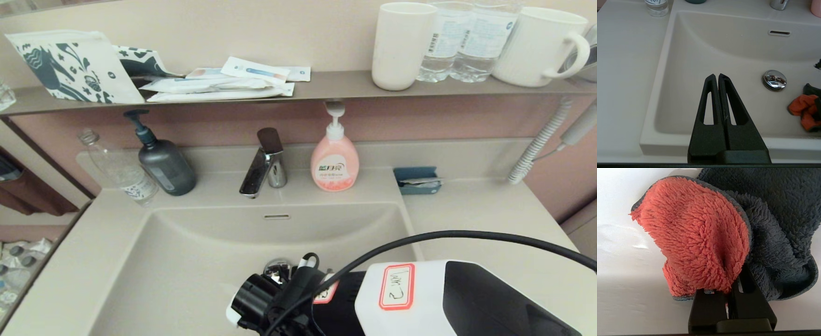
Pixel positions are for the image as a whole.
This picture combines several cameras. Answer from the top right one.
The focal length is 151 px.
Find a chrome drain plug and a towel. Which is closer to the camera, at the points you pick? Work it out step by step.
Chrome drain plug: at (774, 80), depth: about 43.2 cm
Towel: at (802, 107), depth: about 37.4 cm
Depths: 37.4 < 43.2
Closer to the camera: towel
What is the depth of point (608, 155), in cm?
24.6
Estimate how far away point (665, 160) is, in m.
0.237
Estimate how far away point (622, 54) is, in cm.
36.3
